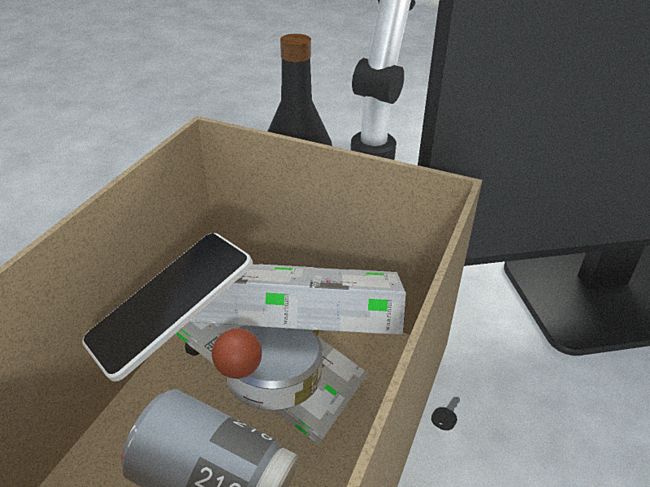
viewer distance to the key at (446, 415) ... 597mm
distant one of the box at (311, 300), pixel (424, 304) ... The box at (311, 300)
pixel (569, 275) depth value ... 754mm
